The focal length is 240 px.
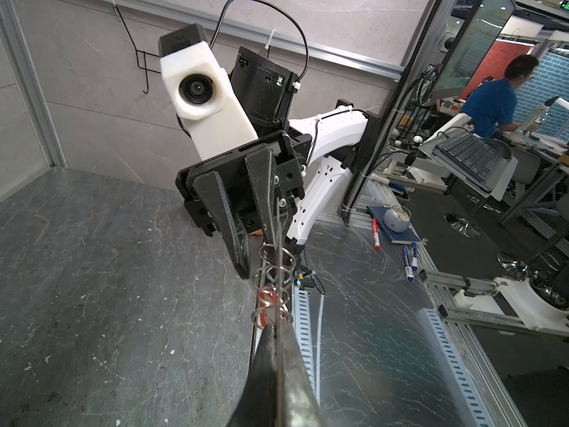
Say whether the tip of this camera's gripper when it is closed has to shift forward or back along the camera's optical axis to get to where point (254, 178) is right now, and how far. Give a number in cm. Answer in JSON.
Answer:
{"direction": "forward", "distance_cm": 7.0}

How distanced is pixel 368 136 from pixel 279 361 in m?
0.457

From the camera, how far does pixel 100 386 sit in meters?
0.409

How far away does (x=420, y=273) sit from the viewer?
77.0 centimetres

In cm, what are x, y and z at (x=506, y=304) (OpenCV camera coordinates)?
(67.4, 25.6, 76.0)

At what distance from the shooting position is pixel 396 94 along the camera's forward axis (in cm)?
64.7

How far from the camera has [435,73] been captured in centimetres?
48.5

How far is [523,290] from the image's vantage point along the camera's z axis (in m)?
0.739

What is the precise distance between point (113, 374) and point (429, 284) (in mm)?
821

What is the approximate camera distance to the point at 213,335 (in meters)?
0.511

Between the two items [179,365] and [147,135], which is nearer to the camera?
[179,365]

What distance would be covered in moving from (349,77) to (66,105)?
850 millimetres

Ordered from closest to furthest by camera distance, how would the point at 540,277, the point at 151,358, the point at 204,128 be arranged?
the point at 204,128
the point at 151,358
the point at 540,277

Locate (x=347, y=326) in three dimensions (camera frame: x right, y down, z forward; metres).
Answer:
(0.152, 0.255, 0.596)

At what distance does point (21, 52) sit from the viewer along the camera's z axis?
0.596 meters

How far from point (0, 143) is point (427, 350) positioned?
1.211 m

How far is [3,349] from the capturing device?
40.9 centimetres

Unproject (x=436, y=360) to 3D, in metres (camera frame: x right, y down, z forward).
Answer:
(0.356, 0.322, 0.591)

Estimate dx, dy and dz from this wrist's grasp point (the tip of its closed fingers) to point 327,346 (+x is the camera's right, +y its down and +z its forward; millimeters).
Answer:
(98, 229, 454)

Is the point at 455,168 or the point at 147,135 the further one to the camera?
the point at 147,135

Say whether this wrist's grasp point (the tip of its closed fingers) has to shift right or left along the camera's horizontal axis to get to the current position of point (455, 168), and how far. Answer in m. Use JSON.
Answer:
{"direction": "right", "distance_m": 0.392}

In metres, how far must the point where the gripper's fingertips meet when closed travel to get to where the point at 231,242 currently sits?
0.064

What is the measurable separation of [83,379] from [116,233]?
1.060 ft

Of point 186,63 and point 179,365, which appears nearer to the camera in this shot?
point 186,63

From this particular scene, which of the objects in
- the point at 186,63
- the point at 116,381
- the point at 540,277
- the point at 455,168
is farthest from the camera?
the point at 540,277

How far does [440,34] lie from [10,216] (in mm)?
1147

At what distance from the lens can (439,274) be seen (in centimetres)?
77.6
